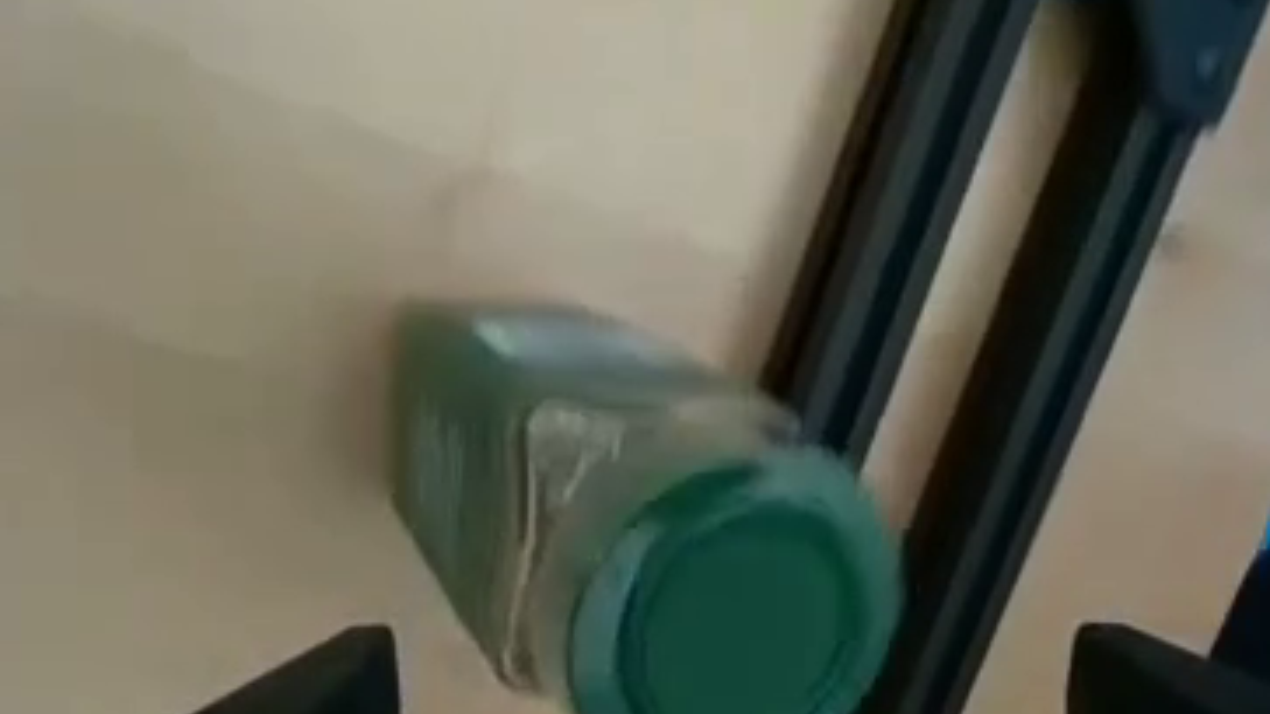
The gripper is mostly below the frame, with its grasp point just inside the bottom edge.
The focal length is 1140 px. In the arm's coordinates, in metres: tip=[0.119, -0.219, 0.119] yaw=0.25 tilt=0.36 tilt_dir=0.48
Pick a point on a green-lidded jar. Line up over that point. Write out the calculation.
Green-lidded jar: at (655, 544)
Going straight down, the gripper lands at: (648, 582)
Offset right in the image ≈ 0.001 m
Offset up in the image ≈ 0.005 m
Image right, in the arm's axes = (cos(yaw), sin(yaw)) = (cos(0.25), sin(0.25)) = (0.969, 0.247)
Image up, in the arm's axes = (-sin(yaw), cos(yaw)) = (-0.247, 0.969)
Move = offset right × image right + offset up × image up = 0.001 × (0.969, 0.247) + 0.005 × (-0.247, 0.969) = (0.000, 0.005) m
New position = tip + move = (0.119, -0.219) + (0.000, 0.005) = (0.119, -0.214) m
Distance to move = √(0.000² + 0.005²) = 0.005 m
Already lined up (within 0.02 m)? 0.005 < 0.02, so yes
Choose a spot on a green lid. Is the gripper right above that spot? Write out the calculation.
Green lid: at (743, 589)
Going straight down, the gripper lands at: (648, 582)
Offset right in the image ≈ 0.013 m
Offset up in the image ≈ -0.002 m
Image right, in the arm's axes = (cos(yaw), sin(yaw)) = (cos(0.25), sin(0.25)) = (0.969, 0.247)
Image up, in the arm's axes = (-sin(yaw), cos(yaw)) = (-0.247, 0.969)
Move = offset right × image right + offset up × image up = 0.013 × (0.969, 0.247) + (-0.002) × (-0.247, 0.969) = (0.013, 0.001) m
New position = tip + move = (0.119, -0.219) + (0.013, 0.001) = (0.132, -0.218) m
Distance to move = √(0.013² + 0.001²) = 0.013 m
Lined up (within 0.02 m)? 0.013 < 0.02, so yes
